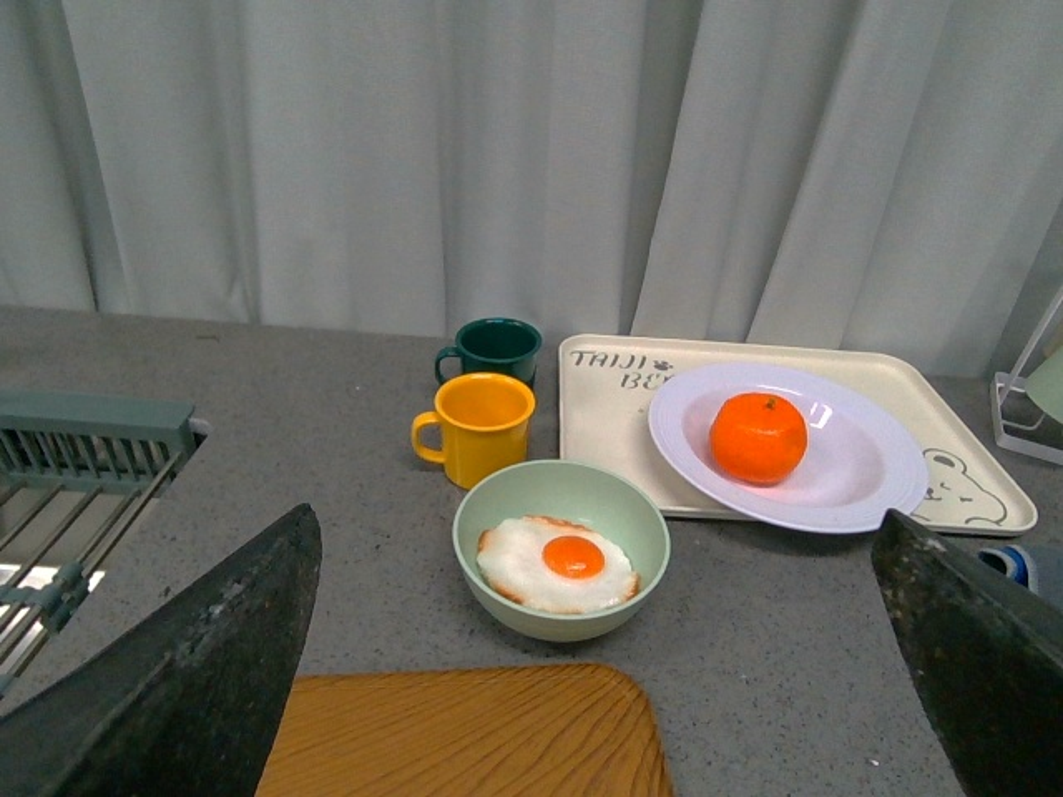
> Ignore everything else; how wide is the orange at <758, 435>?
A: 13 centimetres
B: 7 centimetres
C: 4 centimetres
B
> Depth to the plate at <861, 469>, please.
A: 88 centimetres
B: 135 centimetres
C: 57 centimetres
C
